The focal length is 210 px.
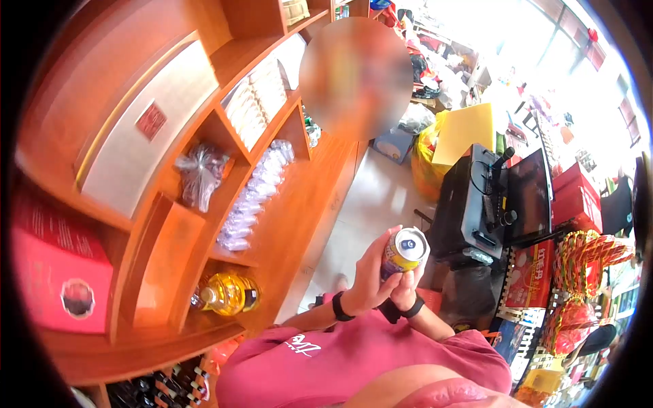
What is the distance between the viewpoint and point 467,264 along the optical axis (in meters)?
0.86

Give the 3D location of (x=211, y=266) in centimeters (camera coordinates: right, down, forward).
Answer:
(-55.9, 28.8, 82.5)

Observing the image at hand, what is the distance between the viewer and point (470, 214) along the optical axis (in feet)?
2.52

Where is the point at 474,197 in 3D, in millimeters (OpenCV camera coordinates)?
(651, -32, 792)

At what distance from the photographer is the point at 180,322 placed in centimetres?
42.6

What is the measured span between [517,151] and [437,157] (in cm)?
68.9

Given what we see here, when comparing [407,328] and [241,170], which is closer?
[407,328]

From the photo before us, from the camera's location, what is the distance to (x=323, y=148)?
1099 mm

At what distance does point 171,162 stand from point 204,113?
0.12 meters

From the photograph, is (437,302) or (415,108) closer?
(437,302)

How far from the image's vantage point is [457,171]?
1012 millimetres

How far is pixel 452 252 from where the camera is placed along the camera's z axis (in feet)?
2.72

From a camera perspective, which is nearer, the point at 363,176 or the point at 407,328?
the point at 407,328

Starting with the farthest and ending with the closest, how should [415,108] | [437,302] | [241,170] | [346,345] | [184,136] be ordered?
[415,108]
[437,302]
[241,170]
[346,345]
[184,136]

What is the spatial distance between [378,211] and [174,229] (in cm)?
155.4

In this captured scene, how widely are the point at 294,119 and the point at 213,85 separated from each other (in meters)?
0.65

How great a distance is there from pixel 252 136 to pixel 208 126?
14.7 centimetres

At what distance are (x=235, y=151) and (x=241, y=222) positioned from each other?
354 mm

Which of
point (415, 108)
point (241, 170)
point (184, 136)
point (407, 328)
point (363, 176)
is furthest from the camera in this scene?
point (363, 176)

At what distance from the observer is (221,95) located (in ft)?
1.16

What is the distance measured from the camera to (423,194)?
1668 mm

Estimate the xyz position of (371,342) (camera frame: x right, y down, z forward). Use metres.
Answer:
(0.082, 0.280, 0.352)

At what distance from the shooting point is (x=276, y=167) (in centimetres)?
96.4
